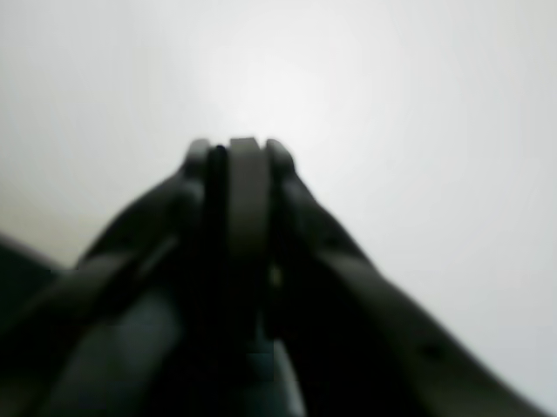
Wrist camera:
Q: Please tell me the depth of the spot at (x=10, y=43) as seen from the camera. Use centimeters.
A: 16.5 cm
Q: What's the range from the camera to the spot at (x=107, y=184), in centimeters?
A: 16.6 cm
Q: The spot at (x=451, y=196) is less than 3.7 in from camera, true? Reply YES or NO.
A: NO
